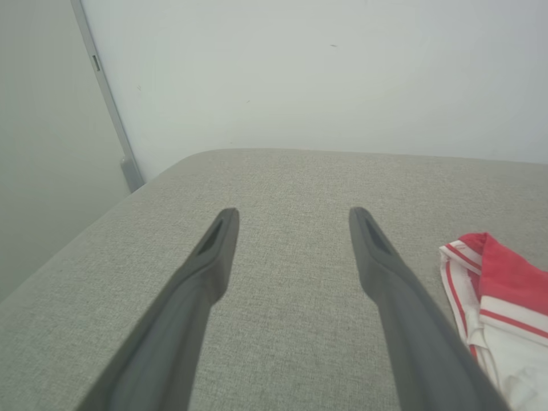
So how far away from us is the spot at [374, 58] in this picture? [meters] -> 0.547 m
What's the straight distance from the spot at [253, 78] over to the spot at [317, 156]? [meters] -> 0.297 m
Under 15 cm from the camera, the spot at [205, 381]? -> No
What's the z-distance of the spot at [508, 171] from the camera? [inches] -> 14.2 in
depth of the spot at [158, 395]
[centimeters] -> 5.8 cm
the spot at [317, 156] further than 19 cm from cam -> Yes
